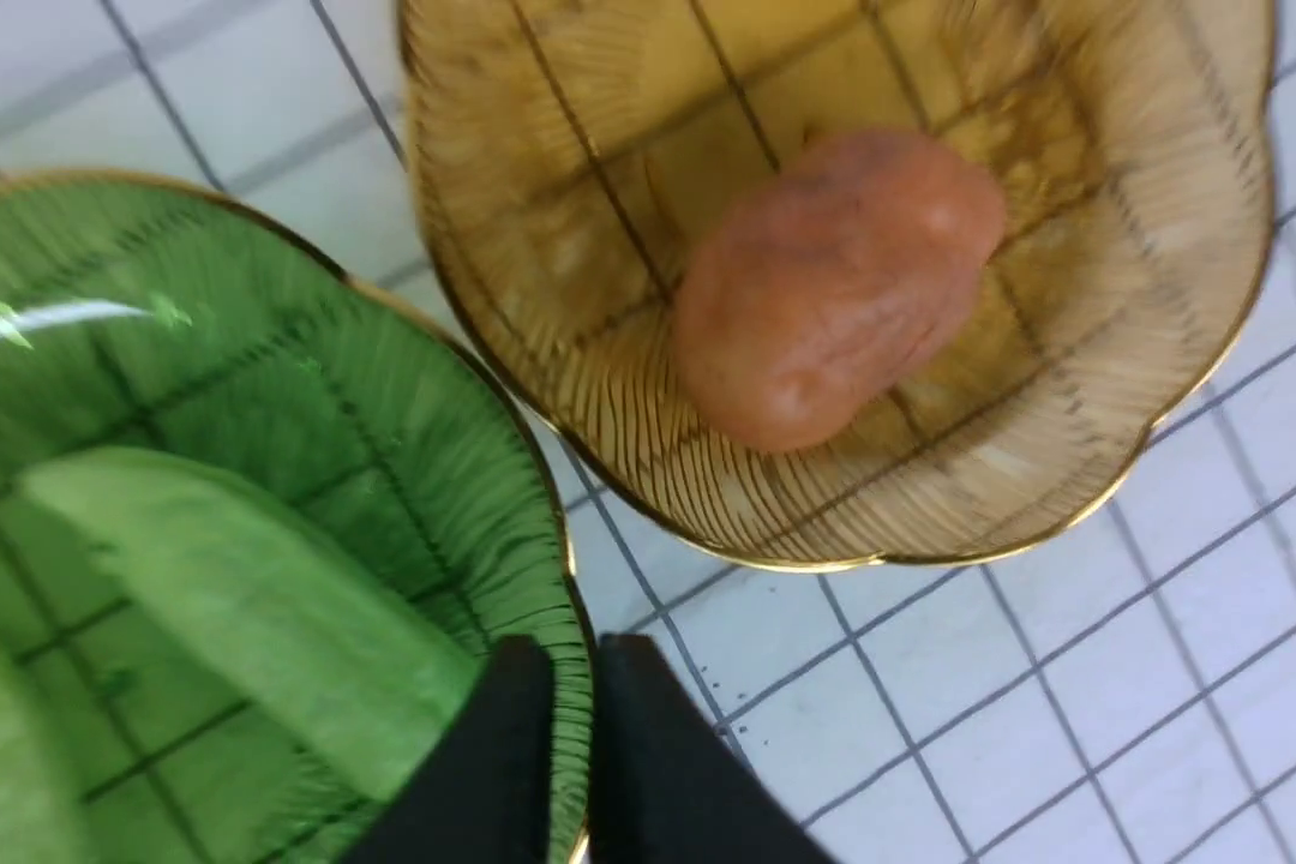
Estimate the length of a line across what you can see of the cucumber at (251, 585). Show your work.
Actual size ~ 4.1 cm
Edge pixels: (194, 654), (306, 520)
Size in the image = sqrt((306 - 194)**2 + (654 - 520)**2) = 175 px
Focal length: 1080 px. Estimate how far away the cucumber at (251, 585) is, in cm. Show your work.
Depth = focal length * actual size / size in the image = 1080 * 4.1 / 175 = 25.3 cm
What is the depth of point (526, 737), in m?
0.091
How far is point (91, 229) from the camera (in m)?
0.263
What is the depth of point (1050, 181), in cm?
35.6
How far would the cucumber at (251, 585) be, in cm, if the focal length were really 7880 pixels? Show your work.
Depth = focal length * actual size / size in the image = 7880 * 4.1 / 175 = 184.6 cm
